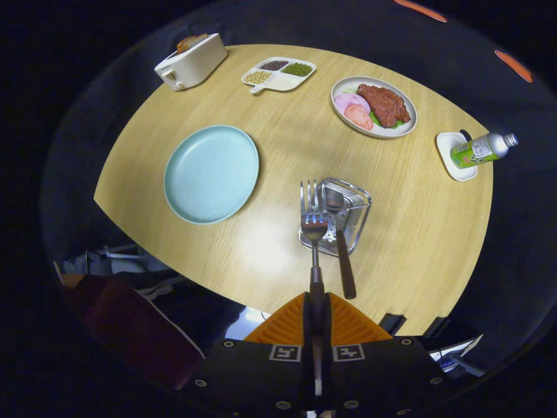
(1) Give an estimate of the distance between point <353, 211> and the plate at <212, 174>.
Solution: The actual distance between point <353, 211> and the plate at <212, 174> is close to 28 cm.
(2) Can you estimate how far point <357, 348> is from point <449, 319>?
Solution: Measured in 3D, the distance from point <449, 319> to point <357, 348> is 52 cm.
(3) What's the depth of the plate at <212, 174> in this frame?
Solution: Judging by eye, the plate at <212, 174> is 35 cm from the camera.
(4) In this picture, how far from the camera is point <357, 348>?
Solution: Point <357, 348> sits 5 cm from the camera.
